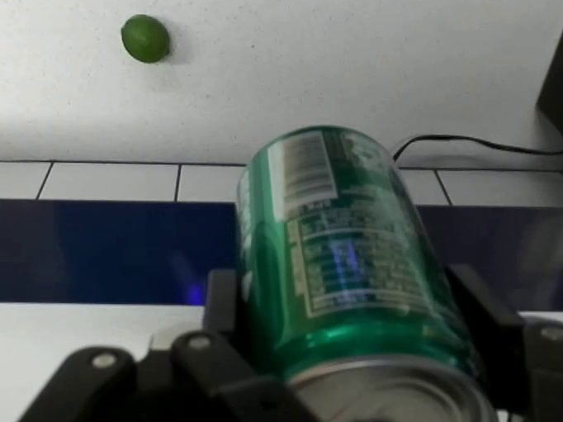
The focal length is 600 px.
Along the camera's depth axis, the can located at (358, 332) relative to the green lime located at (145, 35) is closer.
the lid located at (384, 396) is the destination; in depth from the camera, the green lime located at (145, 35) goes closer
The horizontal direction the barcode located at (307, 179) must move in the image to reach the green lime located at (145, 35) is left.
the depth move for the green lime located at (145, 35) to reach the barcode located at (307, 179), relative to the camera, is closer
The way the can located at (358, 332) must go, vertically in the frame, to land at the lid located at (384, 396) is down.
